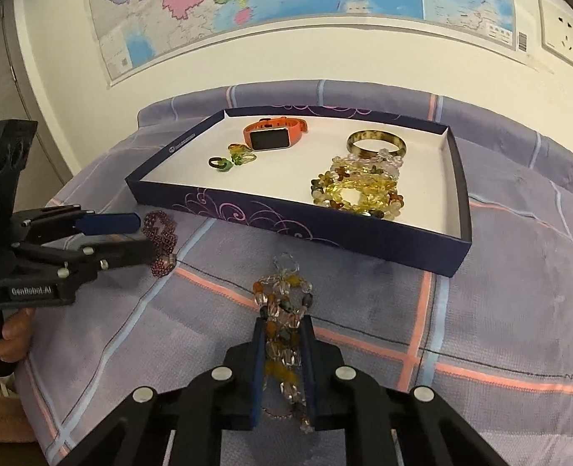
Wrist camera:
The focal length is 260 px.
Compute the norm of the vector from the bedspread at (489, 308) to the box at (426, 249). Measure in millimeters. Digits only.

56

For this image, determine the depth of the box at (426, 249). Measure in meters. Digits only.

0.127

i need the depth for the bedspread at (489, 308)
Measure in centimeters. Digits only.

11.1

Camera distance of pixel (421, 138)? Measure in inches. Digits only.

9.6

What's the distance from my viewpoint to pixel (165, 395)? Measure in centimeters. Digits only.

6.2

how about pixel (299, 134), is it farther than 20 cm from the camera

yes

